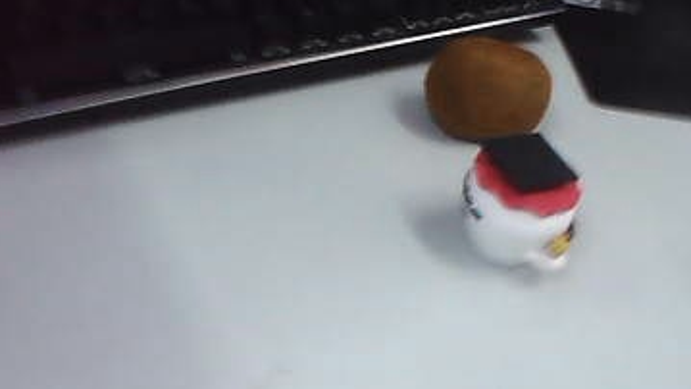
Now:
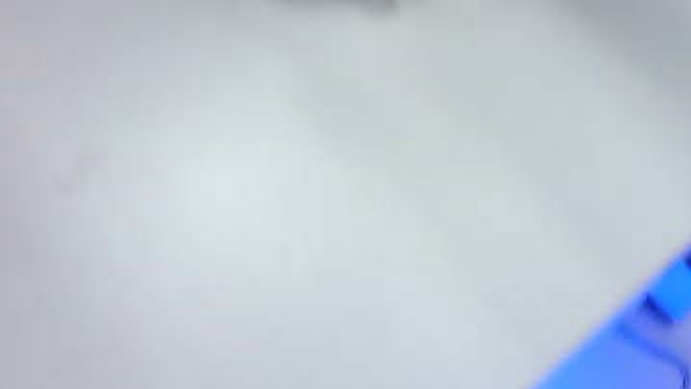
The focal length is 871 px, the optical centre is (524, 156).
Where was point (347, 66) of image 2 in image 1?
[495, 324]
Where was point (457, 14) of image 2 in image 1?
[590, 296]
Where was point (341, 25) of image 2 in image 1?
[493, 290]
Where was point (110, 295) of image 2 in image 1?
out of view
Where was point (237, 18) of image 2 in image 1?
[410, 271]
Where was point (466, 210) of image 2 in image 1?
out of view
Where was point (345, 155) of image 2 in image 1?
out of view
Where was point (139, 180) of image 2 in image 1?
out of view
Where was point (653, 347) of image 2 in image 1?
out of view
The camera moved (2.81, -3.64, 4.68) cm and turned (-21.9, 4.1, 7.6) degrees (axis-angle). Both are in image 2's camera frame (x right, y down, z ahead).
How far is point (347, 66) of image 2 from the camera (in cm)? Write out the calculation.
Same point in image 1: (495, 324)
Lens distortion: small
Without the rotation = (495, 324) rotated by (21.9, -4.1, -7.6) degrees = (432, -6)
Disparity in x = 432 - 347 = 85 px
Pixels from centre = 432 - 524 = -92 px
Depth = (focal length * move right - pixels from centre * move ahead) / disparity = (871 * 2.81 - (-92) * 4.68) / 85 = (2447.51 - (-430.56)) / 85 = 2878.07 / 85 = 33.9 cm
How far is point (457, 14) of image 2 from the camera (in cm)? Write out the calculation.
Same point in image 1: (590, 296)
Lens distortion: small
Without the rotation = (590, 296) rotated by (21.9, -4.1, -7.6) degrees = (523, -46)
Disparity in x = 523 - 457 = 66 px
Pixels from centre = 523 - 524 = -1 px
Depth = (focal length * move right - pixels from centre * move ahead) / disparity = (871 * 2.81 - (-1) * 4.68) / 66 = (2447.51 - (-4.68)) / 66 = 2452.19 / 66 = 37.2 cm
